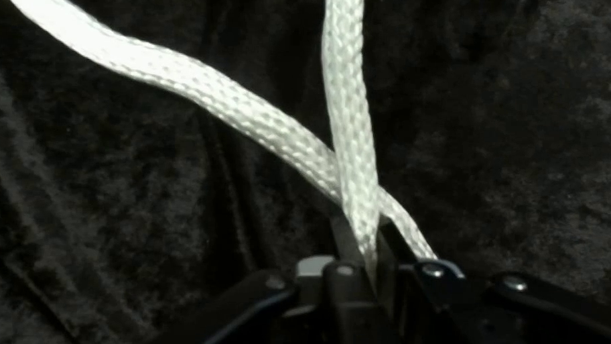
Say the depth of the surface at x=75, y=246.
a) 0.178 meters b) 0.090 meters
a
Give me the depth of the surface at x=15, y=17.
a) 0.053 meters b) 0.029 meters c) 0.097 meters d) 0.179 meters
d
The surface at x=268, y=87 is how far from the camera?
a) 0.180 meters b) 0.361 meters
a
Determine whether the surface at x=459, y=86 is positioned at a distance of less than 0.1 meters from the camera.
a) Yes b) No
b
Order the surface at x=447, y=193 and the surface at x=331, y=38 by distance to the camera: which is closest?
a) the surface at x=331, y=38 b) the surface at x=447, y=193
a
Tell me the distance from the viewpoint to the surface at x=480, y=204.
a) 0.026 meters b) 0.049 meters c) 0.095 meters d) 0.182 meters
d
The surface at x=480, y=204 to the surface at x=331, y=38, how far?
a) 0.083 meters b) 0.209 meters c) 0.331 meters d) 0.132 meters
a
